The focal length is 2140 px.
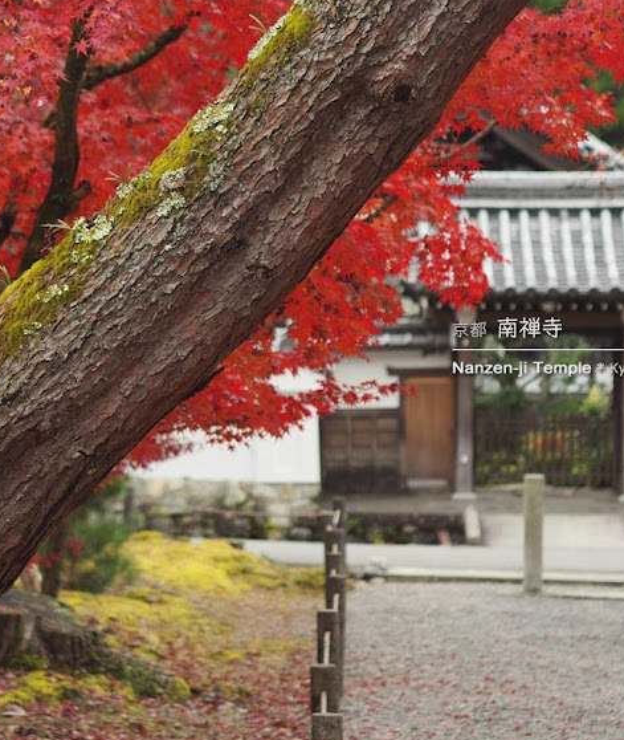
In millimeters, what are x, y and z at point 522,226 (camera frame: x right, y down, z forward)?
(3376, -2304, 34306)

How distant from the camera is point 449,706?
15.7 meters

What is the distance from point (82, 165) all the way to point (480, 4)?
6135mm

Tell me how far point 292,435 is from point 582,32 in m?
22.7

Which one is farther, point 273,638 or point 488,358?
point 488,358

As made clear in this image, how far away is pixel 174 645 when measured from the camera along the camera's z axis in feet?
63.3

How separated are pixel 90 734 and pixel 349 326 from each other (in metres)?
2.85

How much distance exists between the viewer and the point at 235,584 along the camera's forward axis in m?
26.1

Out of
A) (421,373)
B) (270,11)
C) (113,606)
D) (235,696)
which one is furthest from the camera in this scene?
(421,373)

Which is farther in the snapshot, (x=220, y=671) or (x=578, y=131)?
(x=220, y=671)

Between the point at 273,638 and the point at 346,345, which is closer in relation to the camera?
the point at 346,345

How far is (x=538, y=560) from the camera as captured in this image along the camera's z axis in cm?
2450

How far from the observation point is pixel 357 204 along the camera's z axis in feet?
23.9

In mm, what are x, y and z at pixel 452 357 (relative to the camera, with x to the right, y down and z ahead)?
(2218, -199, 33805)

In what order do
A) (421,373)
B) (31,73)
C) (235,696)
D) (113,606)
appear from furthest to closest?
(421,373) > (113,606) > (235,696) > (31,73)

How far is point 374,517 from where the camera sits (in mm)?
32677

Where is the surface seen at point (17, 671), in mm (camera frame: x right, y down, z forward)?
(-1902, 1949, 13846)

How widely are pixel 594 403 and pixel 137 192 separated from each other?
1365 inches

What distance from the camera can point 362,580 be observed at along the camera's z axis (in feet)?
88.6

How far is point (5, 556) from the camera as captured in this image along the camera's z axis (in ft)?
24.1

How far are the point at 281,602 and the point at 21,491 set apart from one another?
1781 centimetres

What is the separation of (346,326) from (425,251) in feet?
6.44

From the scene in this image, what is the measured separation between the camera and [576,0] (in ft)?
42.8
